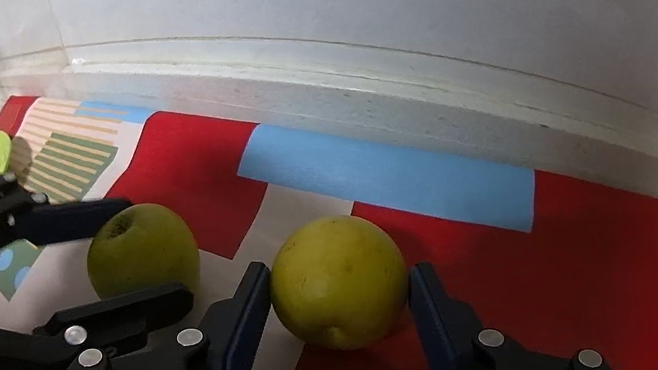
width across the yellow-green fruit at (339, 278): 4.5 cm
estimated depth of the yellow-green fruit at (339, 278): 10.1 cm
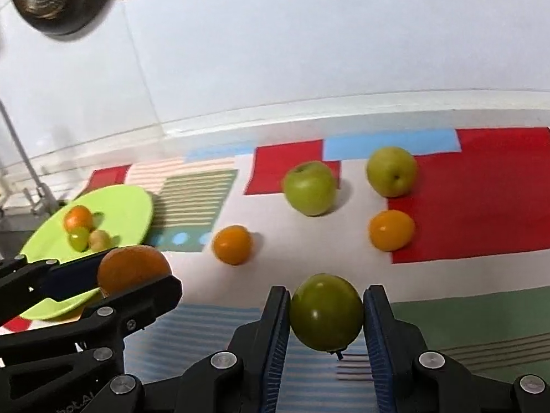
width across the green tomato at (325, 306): 2.7 cm
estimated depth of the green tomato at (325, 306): 11.1 cm
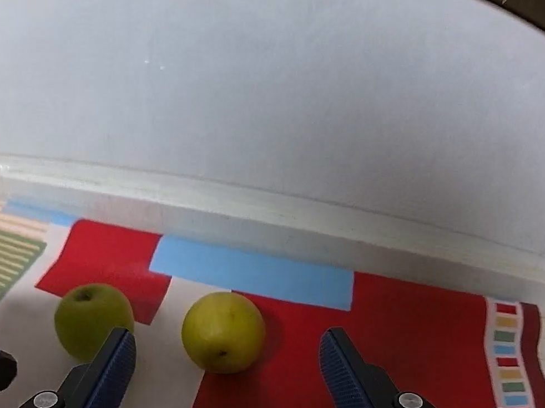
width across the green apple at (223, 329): 4.8 cm
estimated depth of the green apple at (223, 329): 17.9 cm
